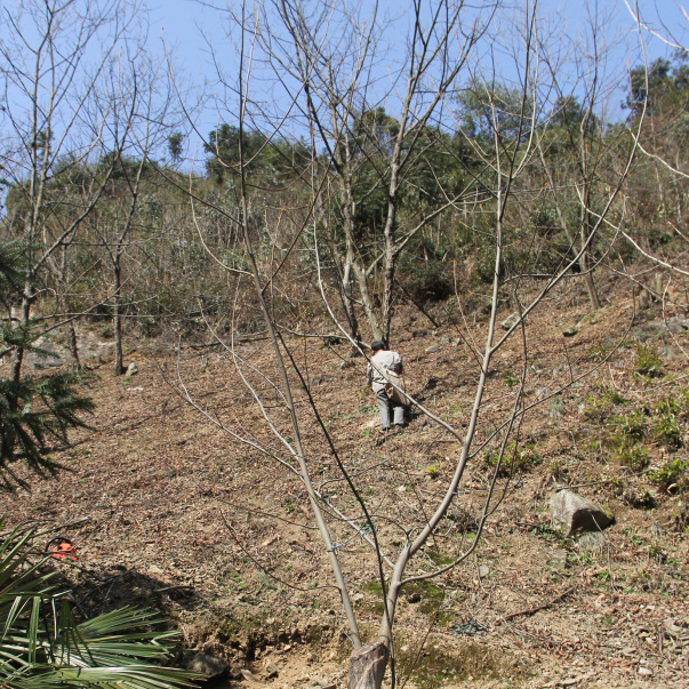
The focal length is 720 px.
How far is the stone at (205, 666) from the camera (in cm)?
578.9
